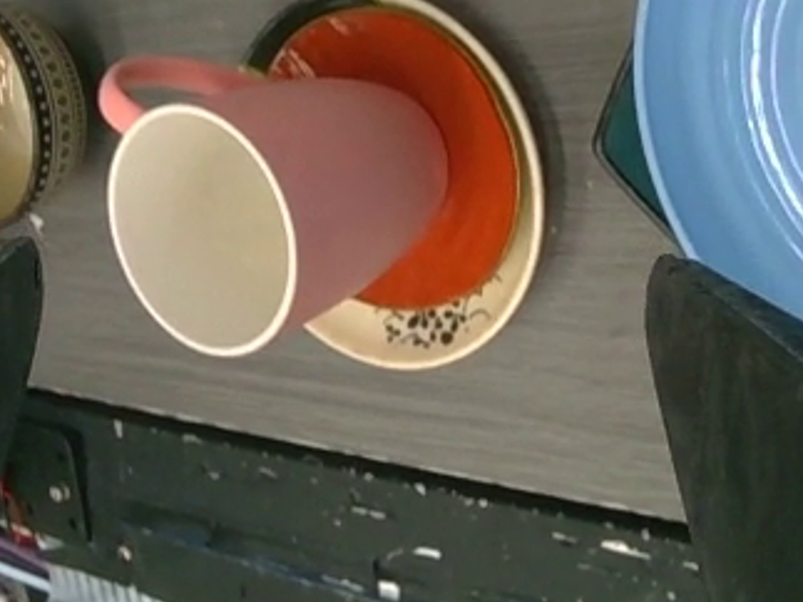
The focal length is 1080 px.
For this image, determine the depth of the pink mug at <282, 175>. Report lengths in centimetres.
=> Close to 31.4 cm.
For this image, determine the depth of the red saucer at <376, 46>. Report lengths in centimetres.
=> Close to 40.2 cm.
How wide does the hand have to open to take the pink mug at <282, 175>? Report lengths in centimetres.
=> I'd estimate 11.5 cm.
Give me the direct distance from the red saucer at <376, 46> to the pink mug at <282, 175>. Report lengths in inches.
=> Best guess: 4.1 in.
